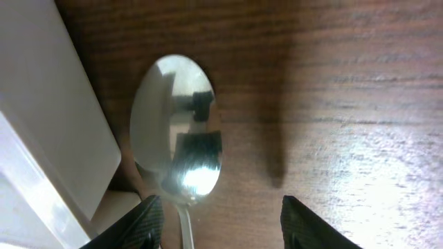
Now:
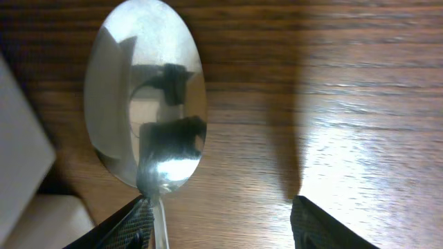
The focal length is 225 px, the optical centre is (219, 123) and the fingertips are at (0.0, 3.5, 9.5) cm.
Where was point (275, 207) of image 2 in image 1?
[272, 200]
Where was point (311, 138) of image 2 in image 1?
[300, 134]
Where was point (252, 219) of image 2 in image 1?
[253, 212]
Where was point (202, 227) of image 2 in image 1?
[213, 220]
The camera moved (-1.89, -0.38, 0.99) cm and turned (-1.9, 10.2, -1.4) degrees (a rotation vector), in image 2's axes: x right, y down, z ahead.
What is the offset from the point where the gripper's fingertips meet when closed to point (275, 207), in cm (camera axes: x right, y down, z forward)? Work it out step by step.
Same point in image 1: (272, 200)
Lens distortion: small
Corrected for the turn = (272, 200) rotated by (1.9, -10.2, 1.4) degrees = (229, 191)
Parallax in x = 229 - 275 = -46 px
Pixels from centre = 229 - 219 = 10 px
Depth = (focal length · move right - pixels from centre · move ahead) / parallax = (225 · (-1.89) - 10 · 0.99) / (-46) = (-425.25 - 9.9) / (-46) = -435.15 / (-46) = 9.5 cm
Right of the camera = (x - centre x) · depth / focal length = (275 - 219) · 9.5 / 225 = 2.4 cm
Down from the camera = (y - centre y) · depth / focal length = (207 - 123) · 9.5 / 225 = 3.5 cm
From the fingertips = (right, down, depth) - fingertips = (2.4, 3.5, 9.5) - (0.0, 3.5, 9.5) = (2.4, 0.0, 0.0) cm
Would closing now pinch that exact spot? maybe
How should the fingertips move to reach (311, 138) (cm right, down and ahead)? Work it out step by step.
Same point in image 1: (300, 134)
Lens distortion: small
Corrected for the turn = (300, 134) rotated by (1.9, -10.2, 1.4) degrees = (257, 128)
Parallax in x = 257 - 311 = -54 px
Pixels from centre = 257 - 219 = 38 px
Depth = (focal length · move right - pixels from centre · move ahead) / parallax = (225 · (-1.89) - 38 · 0.99) / (-54) = (-425.25 - 37.62) / (-54) = -462.87 / (-54) = 8.6 cm
Right of the camera = (x - centre x) · depth / focal length = (311 - 219) · 8.6 / 225 = 3.5 cm
Down from the camera = (y - centre y) · depth / focal length = (138 - 123) · 8.6 / 225 = 0.6 cm
From the fingertips = (right, down, depth) - fingertips = (3.5, 0.6, 8.6) - (0.0, 3.5, 9.5) = (3.5, -2.9, -0.9) cm
Would closing now pinch that exact spot? no
